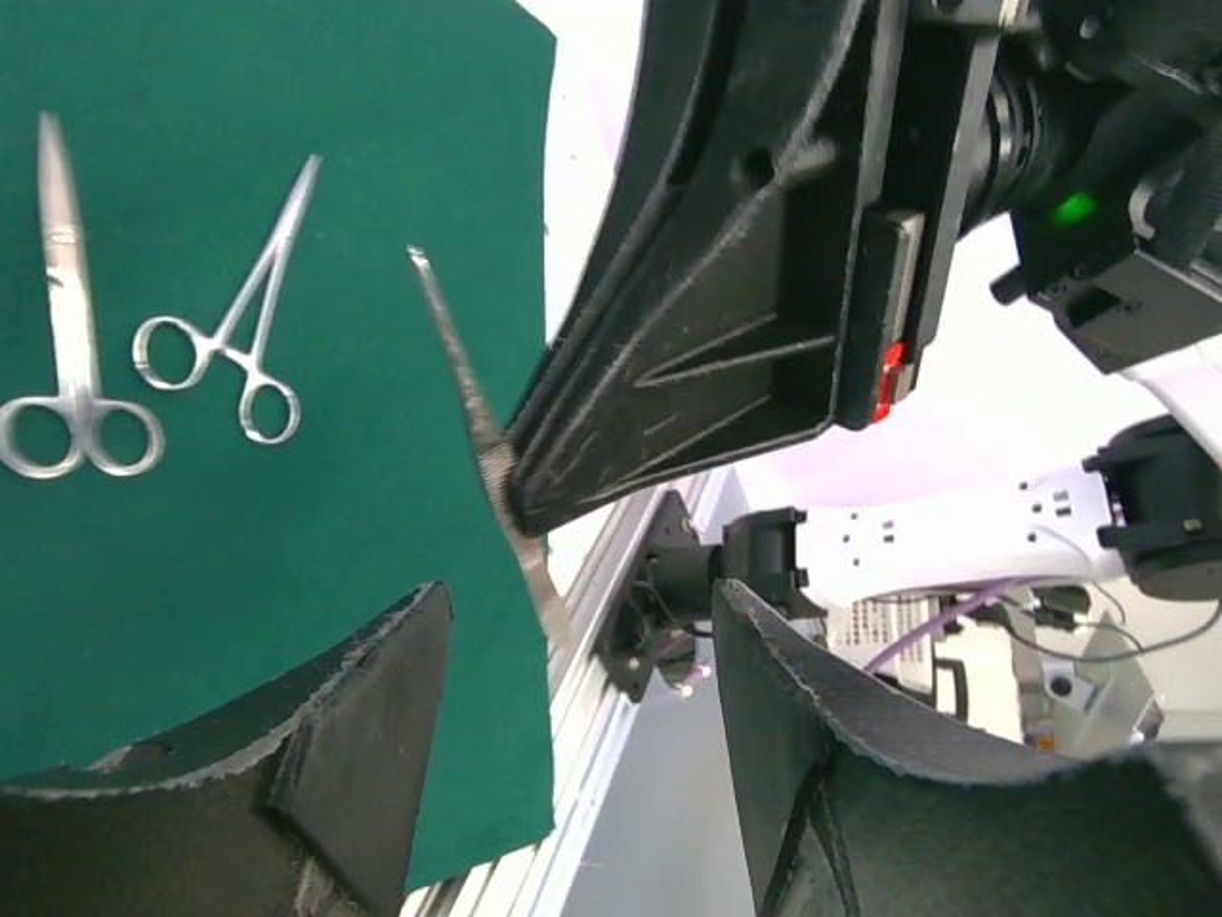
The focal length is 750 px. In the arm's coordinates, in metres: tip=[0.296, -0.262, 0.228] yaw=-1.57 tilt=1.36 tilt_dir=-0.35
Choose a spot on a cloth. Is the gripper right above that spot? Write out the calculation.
Cloth: pixel (172, 587)
Going straight down, the gripper lands at: (64, 637)
Error right in the picture ~ 0.033 m
Error up in the picture ~ 0.022 m
Picture right, in the arm's axes = (cos(yaw), sin(yaw)) = (cos(-1.57), sin(-1.57)) = (0.001, -1.000)
Picture up, in the arm's axes = (-sin(yaw), cos(yaw)) = (1.000, 0.001)
Move = error right * picture right + error up * picture up = 0.033 * (0.001, -1.000) + 0.022 * (1.000, 0.001) = (0.022, -0.033) m
Goal = tip + move = (0.296, -0.262) + (0.022, -0.033) = (0.318, -0.295) m
Length of the move = sqrt(0.022**2 + (-0.033)**2) = 0.040 m
Lined up (within 0.02 m)? 0.040 >= 0.02, so no
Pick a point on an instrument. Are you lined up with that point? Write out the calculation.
Instrument: pixel (79, 402)
Going straight down, the gripper lands at: (64, 637)
Error right in the picture ~ -0.014 m, after correcting for the viewing angle (in raw pixels, the point is right of the landing spot)
Error up in the picture ~ 0.083 m
Picture right, in the arm's axes = (cos(yaw), sin(yaw)) = (cos(-1.57), sin(-1.57)) = (0.001, -1.000)
Picture up, in the arm's axes = (-sin(yaw), cos(yaw)) = (1.000, 0.001)
Move = error right * picture right + error up * picture up = -0.014 * (0.001, -1.000) + 0.083 * (1.000, 0.001) = (0.083, 0.014) m
Goal = tip + move = (0.296, -0.262) + (0.083, 0.014) = (0.379, -0.248) m
Length of the move = sqrt(0.083**2 + 0.014**2) = 0.084 m
Lined up (within 0.02 m)? 0.084 >= 0.02, so no
